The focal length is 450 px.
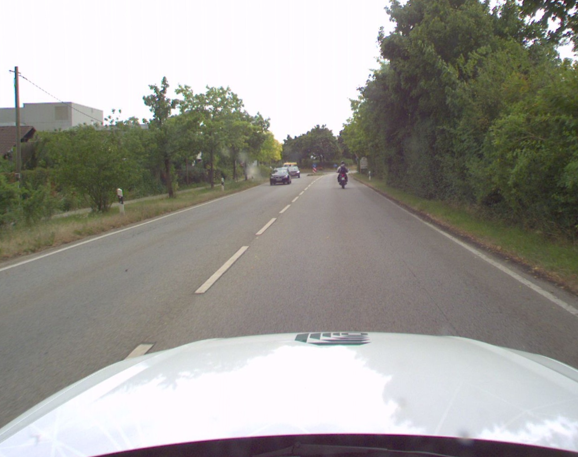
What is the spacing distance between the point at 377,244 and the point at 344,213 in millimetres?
5343

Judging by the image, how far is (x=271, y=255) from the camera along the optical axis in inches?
305

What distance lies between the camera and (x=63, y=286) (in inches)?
257

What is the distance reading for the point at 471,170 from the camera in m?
9.77

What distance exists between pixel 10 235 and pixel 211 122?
20.7 metres

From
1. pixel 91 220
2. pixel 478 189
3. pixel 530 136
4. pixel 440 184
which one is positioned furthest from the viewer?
pixel 440 184

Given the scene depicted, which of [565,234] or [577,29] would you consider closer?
[577,29]

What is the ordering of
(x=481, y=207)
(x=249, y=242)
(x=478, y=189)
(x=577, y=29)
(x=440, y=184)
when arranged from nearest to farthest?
(x=577, y=29) → (x=249, y=242) → (x=478, y=189) → (x=481, y=207) → (x=440, y=184)

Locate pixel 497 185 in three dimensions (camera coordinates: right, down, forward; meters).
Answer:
(4.01, -0.81, 8.21)

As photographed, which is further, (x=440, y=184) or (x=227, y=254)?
(x=440, y=184)

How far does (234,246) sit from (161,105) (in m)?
17.0

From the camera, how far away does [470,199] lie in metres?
12.2

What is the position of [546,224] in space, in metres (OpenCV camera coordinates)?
(5.04, -0.07, 8.37)

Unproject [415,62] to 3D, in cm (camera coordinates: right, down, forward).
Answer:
(396, -509, 1304)

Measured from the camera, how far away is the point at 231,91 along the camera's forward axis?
32.4 metres

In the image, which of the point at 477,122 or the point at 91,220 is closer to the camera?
the point at 477,122

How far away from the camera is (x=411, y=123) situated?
19.5 meters

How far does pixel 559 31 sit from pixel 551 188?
3.07m

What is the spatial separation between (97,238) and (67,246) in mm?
1019

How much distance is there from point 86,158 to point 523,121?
567 inches

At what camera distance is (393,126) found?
21591 millimetres

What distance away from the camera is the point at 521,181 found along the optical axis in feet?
26.5

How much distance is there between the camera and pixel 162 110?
78.2 feet
